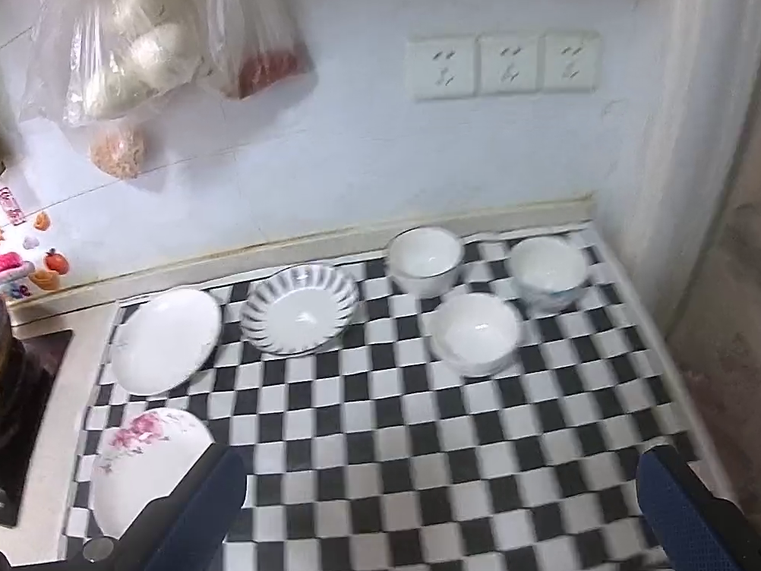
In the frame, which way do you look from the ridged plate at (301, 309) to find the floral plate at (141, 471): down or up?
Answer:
down
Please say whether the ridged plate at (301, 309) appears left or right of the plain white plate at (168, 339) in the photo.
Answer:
right
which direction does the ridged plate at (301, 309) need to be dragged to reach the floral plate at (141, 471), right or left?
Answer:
left
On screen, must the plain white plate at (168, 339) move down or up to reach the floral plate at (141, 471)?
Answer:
down
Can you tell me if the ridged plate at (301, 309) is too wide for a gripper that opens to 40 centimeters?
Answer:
no
